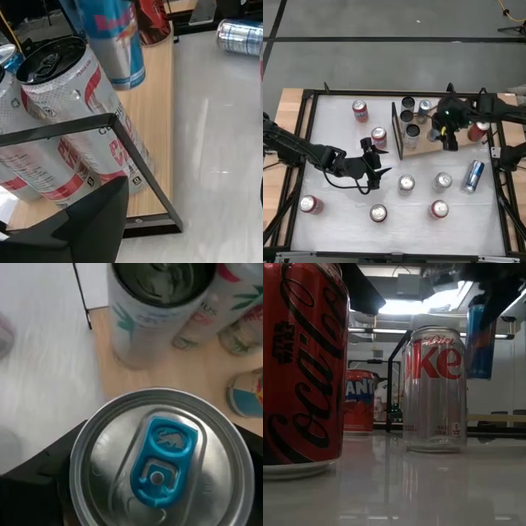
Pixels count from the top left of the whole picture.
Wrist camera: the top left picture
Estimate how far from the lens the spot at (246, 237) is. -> That's 251 mm.
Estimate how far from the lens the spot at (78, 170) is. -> That's 273 mm.
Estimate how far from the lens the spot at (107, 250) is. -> That's 82 mm.
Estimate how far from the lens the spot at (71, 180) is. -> That's 269 mm.
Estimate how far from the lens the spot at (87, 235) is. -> That's 68 mm.
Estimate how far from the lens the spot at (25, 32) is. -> That's 3835 mm.
